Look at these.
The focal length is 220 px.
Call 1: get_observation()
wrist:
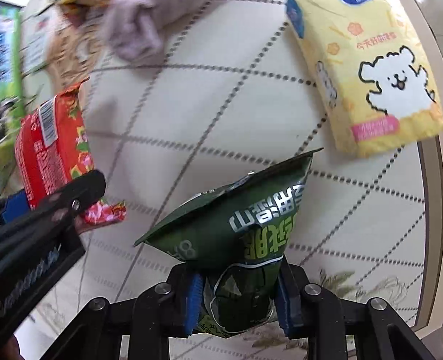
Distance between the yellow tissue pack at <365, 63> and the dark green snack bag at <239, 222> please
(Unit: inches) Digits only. 3.6
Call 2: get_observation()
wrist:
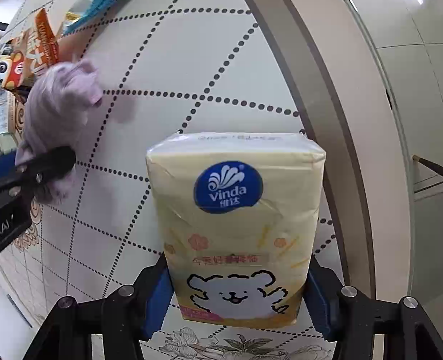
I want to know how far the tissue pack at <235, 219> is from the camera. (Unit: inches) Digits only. 3.0
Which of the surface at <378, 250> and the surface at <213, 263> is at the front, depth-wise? surface at <213, 263>
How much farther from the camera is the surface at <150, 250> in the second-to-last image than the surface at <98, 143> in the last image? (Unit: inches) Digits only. 1.5
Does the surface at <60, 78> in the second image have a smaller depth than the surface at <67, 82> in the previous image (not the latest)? yes
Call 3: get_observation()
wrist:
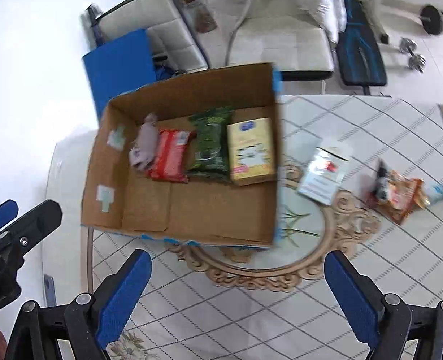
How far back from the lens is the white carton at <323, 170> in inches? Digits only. 12.9
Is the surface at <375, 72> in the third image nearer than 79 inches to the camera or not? yes
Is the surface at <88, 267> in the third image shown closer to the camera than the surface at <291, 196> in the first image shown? no
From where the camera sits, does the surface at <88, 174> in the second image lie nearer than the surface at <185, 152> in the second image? no
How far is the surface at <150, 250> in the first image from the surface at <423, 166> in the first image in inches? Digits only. 9.4
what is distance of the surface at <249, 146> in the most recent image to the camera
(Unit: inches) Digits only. 12.9
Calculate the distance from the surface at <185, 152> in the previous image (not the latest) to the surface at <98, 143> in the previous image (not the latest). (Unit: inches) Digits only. 4.5
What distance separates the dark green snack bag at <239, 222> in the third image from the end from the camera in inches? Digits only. 3.0
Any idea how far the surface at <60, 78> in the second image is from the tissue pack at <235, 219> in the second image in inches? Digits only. 5.0
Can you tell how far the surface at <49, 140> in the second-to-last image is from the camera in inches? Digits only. 4.4
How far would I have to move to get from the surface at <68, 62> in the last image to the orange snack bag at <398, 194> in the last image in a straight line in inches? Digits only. 42.8
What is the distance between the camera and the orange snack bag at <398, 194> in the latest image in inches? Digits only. 9.8
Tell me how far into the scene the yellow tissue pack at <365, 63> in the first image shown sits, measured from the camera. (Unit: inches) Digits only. 3.0
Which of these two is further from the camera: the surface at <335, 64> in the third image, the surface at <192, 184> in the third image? surface at <335, 64> in the third image
